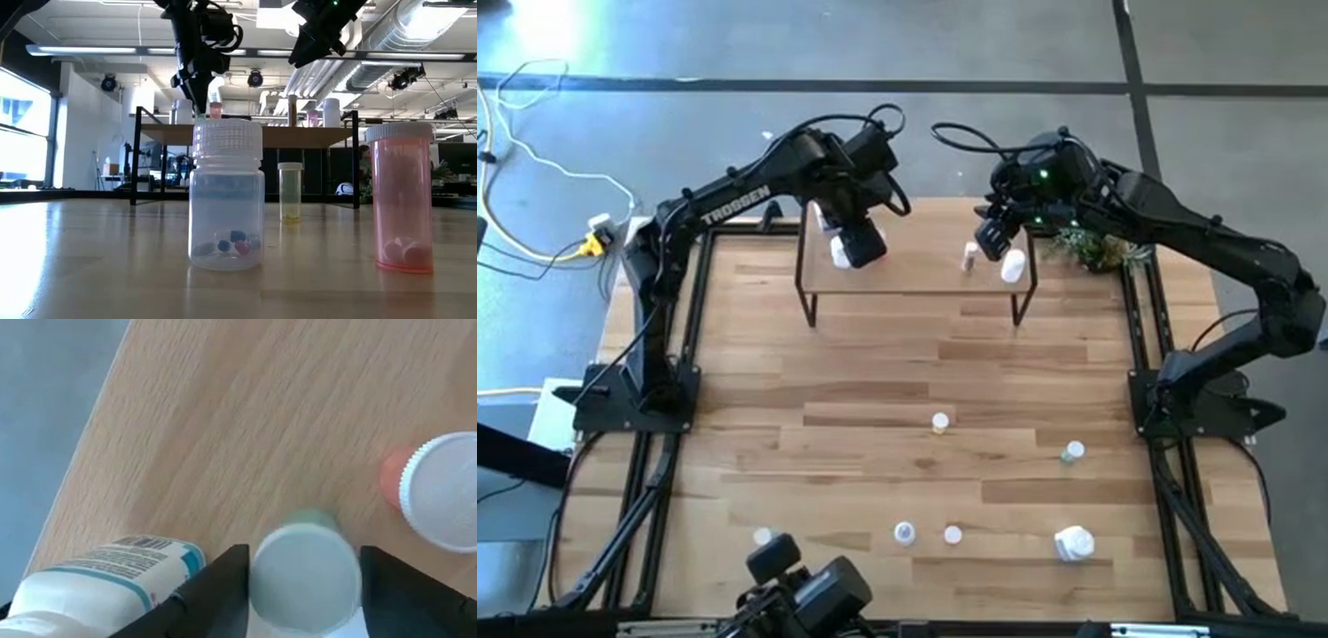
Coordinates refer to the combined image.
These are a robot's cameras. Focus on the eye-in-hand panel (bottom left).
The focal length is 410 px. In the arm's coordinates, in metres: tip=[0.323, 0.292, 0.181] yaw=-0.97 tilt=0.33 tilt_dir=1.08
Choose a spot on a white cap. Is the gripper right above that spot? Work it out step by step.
White cap: pixel (305, 578)
Going straight down, the gripper lands at: (311, 565)
Offset right in the picture ≈ -0.001 m
Offset up in the picture ≈ 0.001 m
Picture right, in the arm's axes = (cos(yaw), sin(yaw)) = (cos(-0.97), sin(-0.97)) = (0.565, -0.825)
Picture up, in the arm's axes = (-sin(yaw), cos(yaw)) = (0.825, 0.565)
Move = offset right × picture right + offset up × picture up = -0.001 × (0.565, -0.825) + 0.001 × (0.825, 0.565) = (0.000, 0.001) m
New position = tip + move = (0.323, 0.292) + (0.000, 0.001) = (0.323, 0.293) m
Distance to move = √(0.000² + 0.001²) = 0.001 m
Lined up (within 0.02 m)? 0.001 < 0.02, so yes
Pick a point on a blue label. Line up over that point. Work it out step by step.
Blue label: pixel (110, 578)
Going straight down, the gripper lands at: (311, 565)
Offset right in the picture ≈ -0.052 m
Offset up in the picture ≈ -0.003 m
Picture right, in the arm's axes = (cos(yaw), sin(yaw)) = (cos(-0.97), sin(-0.97)) = (0.565, -0.825)
Picture up, in the arm's axes = (-sin(yaw), cos(yaw)) = (0.825, 0.565)
Move = offset right × picture right + offset up × picture up = -0.052 × (0.565, -0.825) + (-0.003) × (0.825, 0.565) = (-0.032, 0.041) m
New position = tip + move = (0.323, 0.292) + (-0.032, 0.041) = (0.291, 0.333) m
Distance to move = √((-0.032)² + 0.041²) = 0.052 m
Lined up before moving (within 0.02 m)? 0.052 ≥ 0.02, so no
